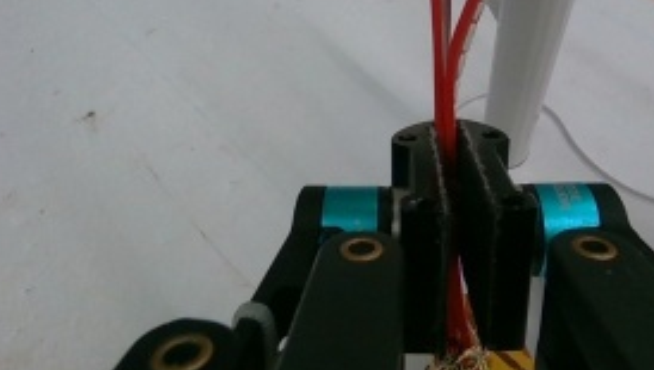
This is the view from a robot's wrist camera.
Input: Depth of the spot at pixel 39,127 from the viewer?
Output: 27.1 cm
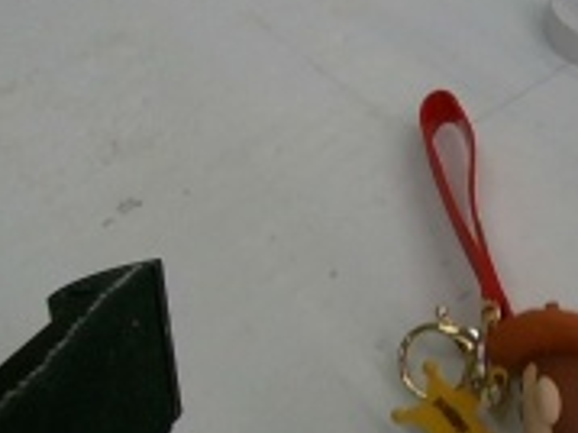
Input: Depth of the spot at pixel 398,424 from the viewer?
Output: 19.5 cm
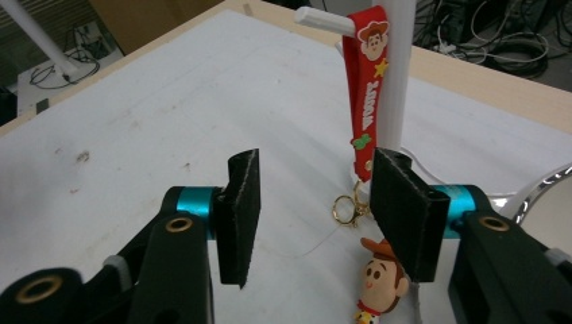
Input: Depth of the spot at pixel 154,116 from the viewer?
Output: 38.5 cm
